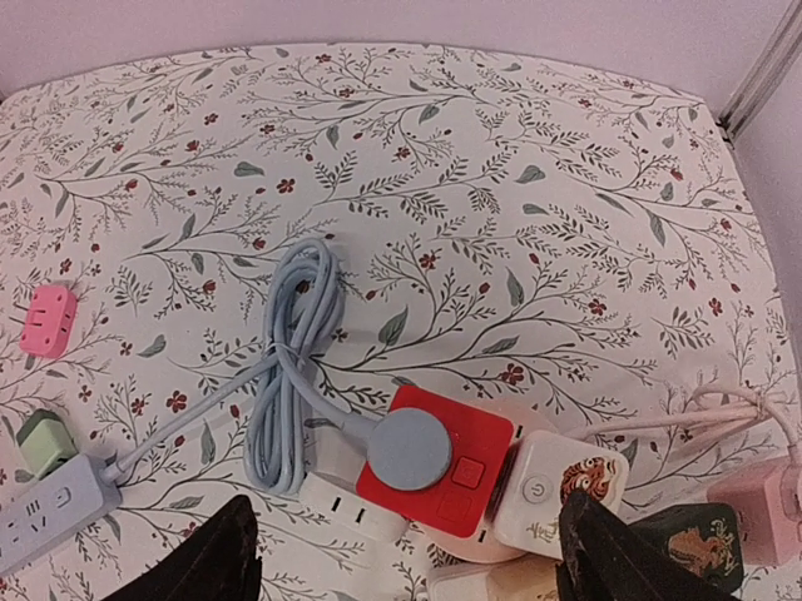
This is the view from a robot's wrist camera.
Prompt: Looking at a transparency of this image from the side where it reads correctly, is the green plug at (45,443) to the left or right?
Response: left

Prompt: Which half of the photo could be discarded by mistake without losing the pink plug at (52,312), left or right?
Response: right

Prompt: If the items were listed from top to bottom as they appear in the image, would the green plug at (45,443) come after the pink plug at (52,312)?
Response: yes

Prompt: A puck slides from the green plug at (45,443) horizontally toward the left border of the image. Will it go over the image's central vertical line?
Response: no

